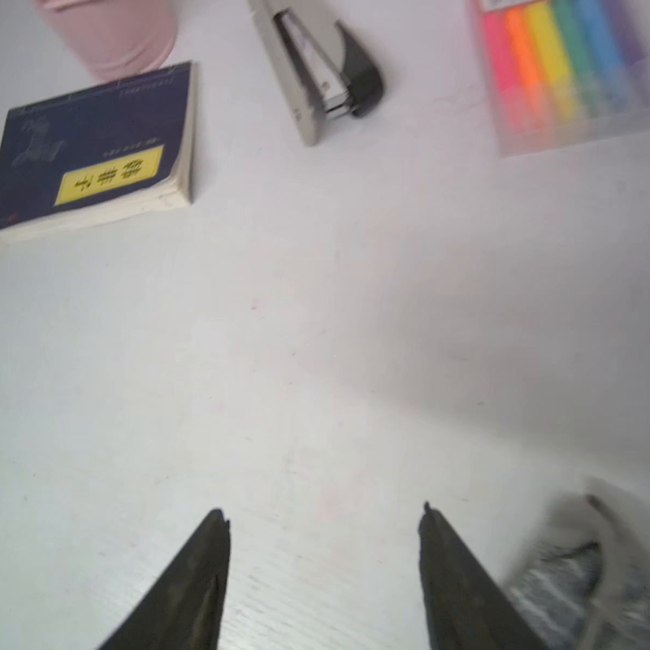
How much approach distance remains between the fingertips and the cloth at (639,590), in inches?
1.3 in

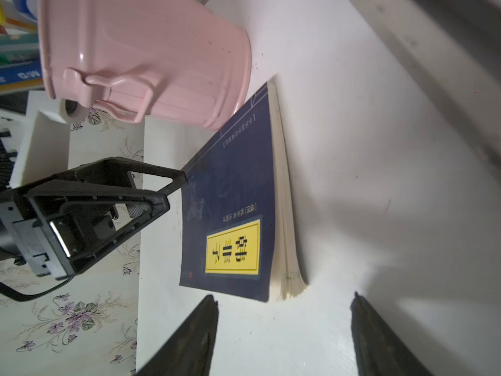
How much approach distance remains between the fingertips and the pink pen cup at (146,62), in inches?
3.7 in

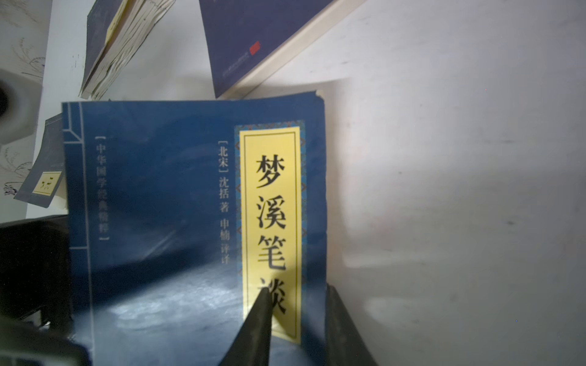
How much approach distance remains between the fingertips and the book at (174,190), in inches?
1.3 in

